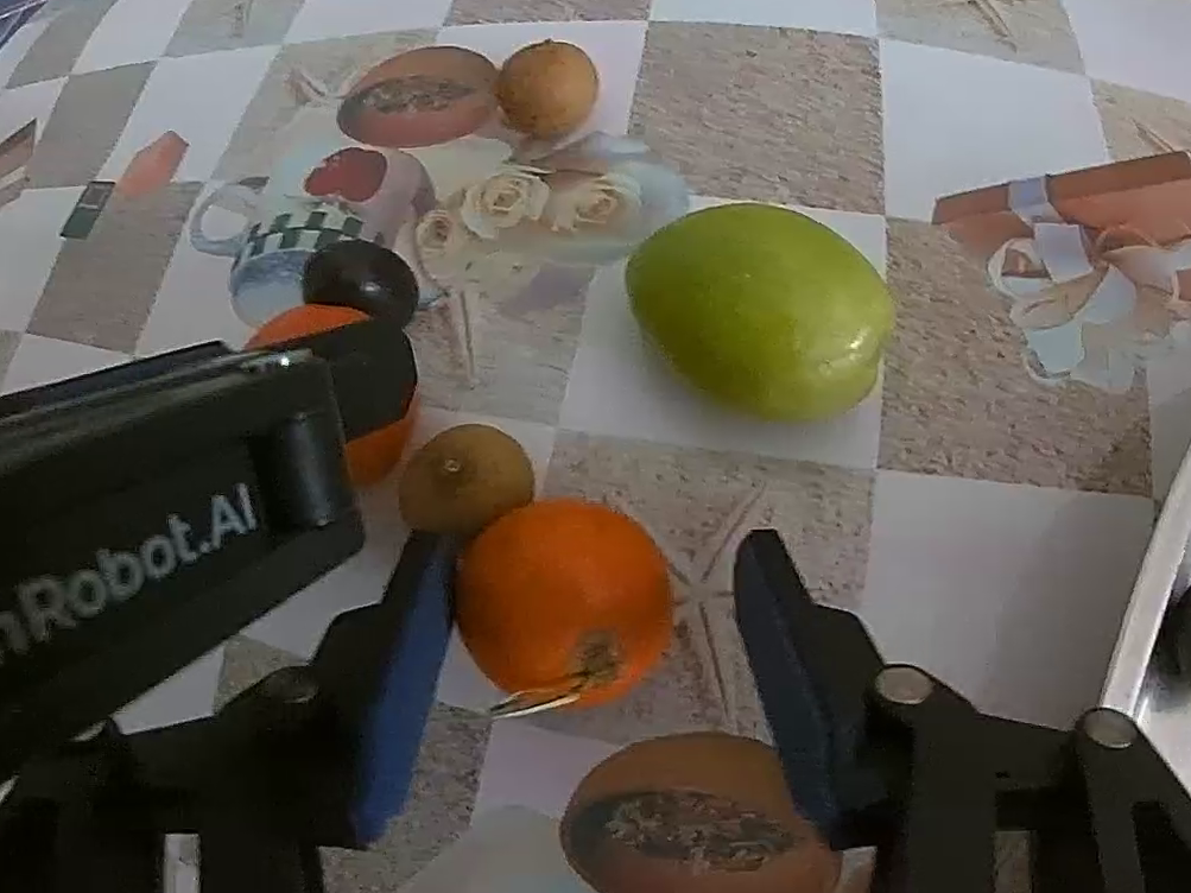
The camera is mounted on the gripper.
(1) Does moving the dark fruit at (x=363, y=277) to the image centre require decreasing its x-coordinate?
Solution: no
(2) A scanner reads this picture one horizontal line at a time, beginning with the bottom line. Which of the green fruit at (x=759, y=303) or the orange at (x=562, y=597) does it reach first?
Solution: the orange
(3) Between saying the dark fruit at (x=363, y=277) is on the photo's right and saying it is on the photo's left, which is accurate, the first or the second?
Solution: the second
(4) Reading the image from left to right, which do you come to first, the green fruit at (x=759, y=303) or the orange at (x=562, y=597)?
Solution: the orange
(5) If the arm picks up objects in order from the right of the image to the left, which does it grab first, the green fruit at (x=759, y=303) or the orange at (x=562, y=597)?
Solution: the green fruit
